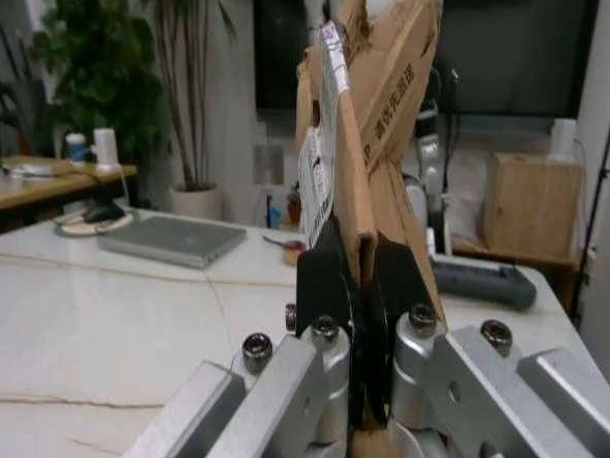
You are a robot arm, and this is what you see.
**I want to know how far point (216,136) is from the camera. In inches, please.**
Roughly 110.7 in from the viewpoint.

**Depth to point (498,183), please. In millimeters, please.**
It's 1781 mm away.

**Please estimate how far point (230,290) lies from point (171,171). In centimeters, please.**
About 271.0 cm, straight-line.

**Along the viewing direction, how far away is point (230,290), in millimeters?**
The camera is 640 mm from point (230,290).

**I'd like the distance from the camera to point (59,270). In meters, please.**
Depth: 0.715 m.

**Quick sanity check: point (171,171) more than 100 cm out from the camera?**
yes

